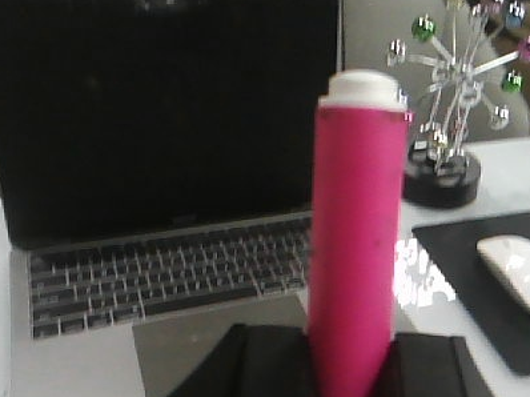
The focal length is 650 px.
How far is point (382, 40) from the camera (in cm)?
94.1
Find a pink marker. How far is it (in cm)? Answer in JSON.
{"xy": [361, 121], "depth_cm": 9.8}
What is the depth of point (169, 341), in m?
0.51
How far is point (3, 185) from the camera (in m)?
0.55
